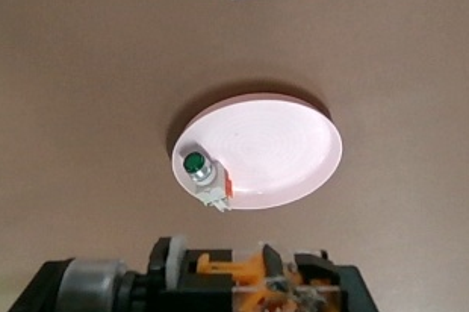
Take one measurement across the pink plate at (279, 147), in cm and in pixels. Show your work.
True size ≈ 18.0 cm
Opposite edges: (173, 151), (341, 151)
Apparent size = 341 − 173 = 168 px
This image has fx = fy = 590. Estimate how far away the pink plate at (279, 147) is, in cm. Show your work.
Distance = focal length × true size / apparent size = 590 × 18.0 / 168 = 63.2 cm
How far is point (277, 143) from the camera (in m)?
0.625
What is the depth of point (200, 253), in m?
0.143
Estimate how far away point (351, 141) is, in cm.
65.0
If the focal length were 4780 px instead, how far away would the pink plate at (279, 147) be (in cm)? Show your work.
Distance = focal length × true size / apparent size = 4780 × 18.0 / 168 = 512.1 cm
